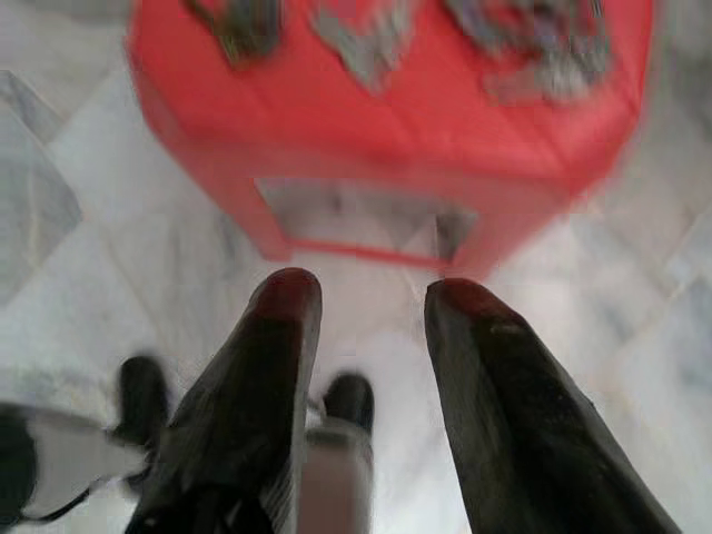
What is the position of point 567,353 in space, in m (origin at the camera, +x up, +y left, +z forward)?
(-0.136, -0.315, 0.646)

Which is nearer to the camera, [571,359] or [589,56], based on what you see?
[589,56]

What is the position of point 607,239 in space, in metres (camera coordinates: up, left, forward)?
(0.030, -0.378, 0.653)

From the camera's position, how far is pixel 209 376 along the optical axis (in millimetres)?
69

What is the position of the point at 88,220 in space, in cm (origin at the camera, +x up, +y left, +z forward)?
(6.1, 41.0, 69.2)

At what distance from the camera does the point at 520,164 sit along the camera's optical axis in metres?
0.22

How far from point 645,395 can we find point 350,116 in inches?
25.67

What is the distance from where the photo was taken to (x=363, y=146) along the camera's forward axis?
0.22 meters

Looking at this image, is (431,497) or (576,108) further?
(431,497)

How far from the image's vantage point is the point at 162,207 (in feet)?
2.25

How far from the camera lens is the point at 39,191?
0.70 meters

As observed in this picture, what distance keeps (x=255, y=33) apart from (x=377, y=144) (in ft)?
0.28

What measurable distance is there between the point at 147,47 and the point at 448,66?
0.16 metres

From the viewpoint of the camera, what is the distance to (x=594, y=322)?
0.65m

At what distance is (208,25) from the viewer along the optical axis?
230mm

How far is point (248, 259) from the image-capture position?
0.67m

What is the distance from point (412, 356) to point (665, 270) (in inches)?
15.46

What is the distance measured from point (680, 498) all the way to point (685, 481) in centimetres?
2.6

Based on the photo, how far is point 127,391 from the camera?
0.63 m

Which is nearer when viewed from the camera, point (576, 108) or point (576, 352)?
point (576, 108)

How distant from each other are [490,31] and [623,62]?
0.07m
